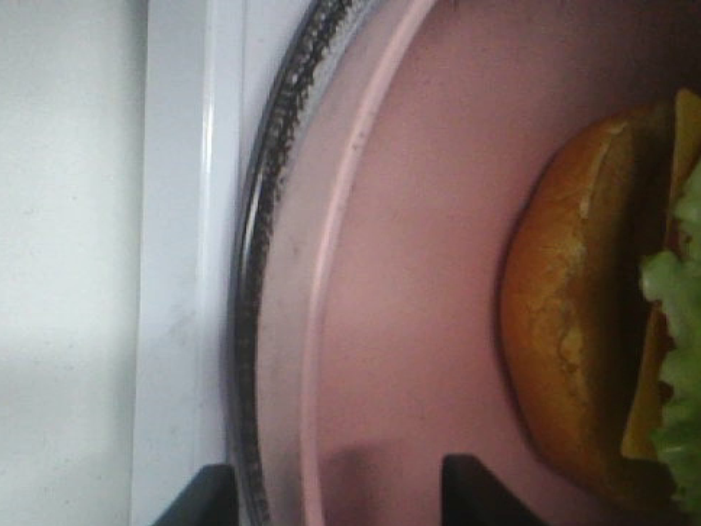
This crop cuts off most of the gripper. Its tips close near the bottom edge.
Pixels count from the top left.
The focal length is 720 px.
Prompt: wrist view, fingers at the round pink plate at (420, 218), up or down? Use a full sentence.
Response: To aim directly at the round pink plate at (420, 218), the end effector must shift, in its own camera frame, up.

Prompt: From the fingertips, how would one move along the gripper's axes to arrive at the burger at (594, 334)? Use a full sentence.
Response: The displacement from the fingertips to the burger at (594, 334) in the end-effector frame is 5.8 centimetres to the right, 1.3 centimetres up and 4.6 centimetres forward.

Prompt: How far ahead along the tool axis is the round pink plate at (420, 218) from the TCP? Use a full sentence.
Response: Along the tool axis, the round pink plate at (420, 218) sits beyond the tool tip by 5.4 centimetres.

Prompt: quick check: the round pink plate at (420, 218) left or right of the tool tip
Use a full sentence.
Response: Aligning the TCP with the round pink plate at (420, 218) requires a shift to the right.

